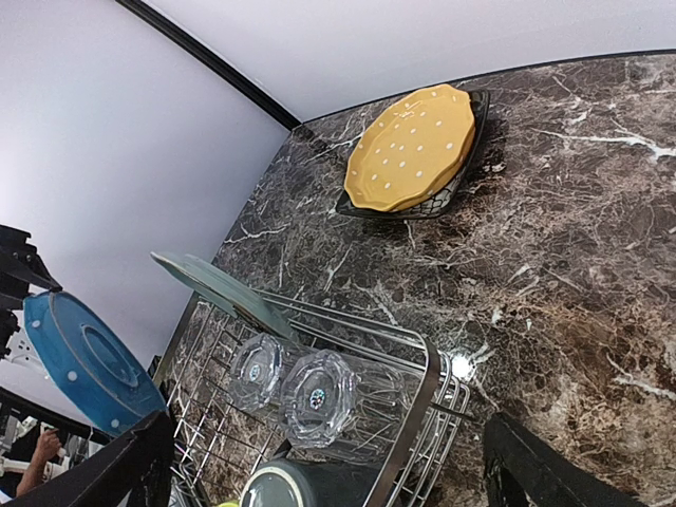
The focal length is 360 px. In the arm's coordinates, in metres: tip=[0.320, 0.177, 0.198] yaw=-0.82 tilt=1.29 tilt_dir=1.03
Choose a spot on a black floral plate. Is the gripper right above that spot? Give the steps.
Black floral plate: at (437, 205)
Spot straight below the gripper: (520, 465)
Error right in the picture ≈ -0.007 m
Error up in the picture ≈ 0.253 m
Picture right, in the arm's axes = (cos(yaw), sin(yaw)) = (cos(-0.82), sin(-0.82)) = (0.682, -0.731)
Picture up, in the arm's axes = (-sin(yaw), cos(yaw)) = (0.731, 0.682)
Move = error right × picture right + error up × picture up = -0.007 × (0.682, -0.731) + 0.253 × (0.731, 0.682) = (0.180, 0.178) m
Goal = tip + move = (0.320, 0.177) + (0.180, 0.178) = (0.500, 0.355) m
Distance to move = √(0.180² + 0.178²) = 0.253 m
Lined up (within 0.02 m)? 0.253 ≥ 0.02, so no
